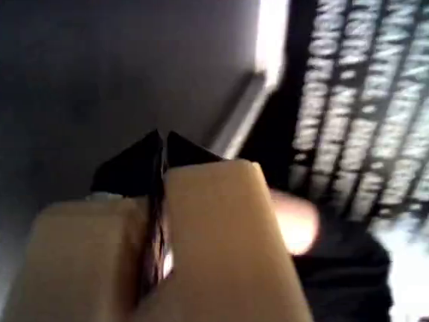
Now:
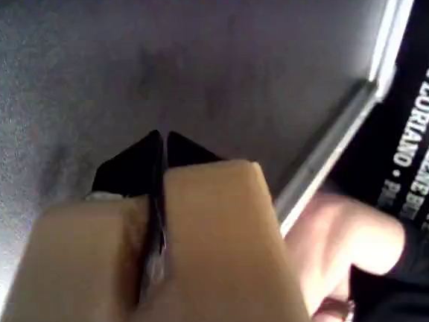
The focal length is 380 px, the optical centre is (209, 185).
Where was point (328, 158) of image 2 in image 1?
[229, 150]
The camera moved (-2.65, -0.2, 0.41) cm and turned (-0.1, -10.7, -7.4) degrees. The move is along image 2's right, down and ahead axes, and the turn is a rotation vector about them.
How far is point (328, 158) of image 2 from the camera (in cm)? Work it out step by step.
Same point in image 1: (229, 150)
Lens distortion: small
With the camera's turn undone = (229, 150) rotated by (0.1, 10.7, 7.4) degrees = (306, 156)
Shift in x = 306 − 328 = -22 px
Pixels from centre = 306 − 209 = 97 px
Depth = (focal length × move right − pixels from centre × move ahead) / shift = (380 × (-2.65) − 97 × 0.41) / (-22) = (-1007 − 39.77) / (-22) = -1046.77 / (-22) = 47.6 cm
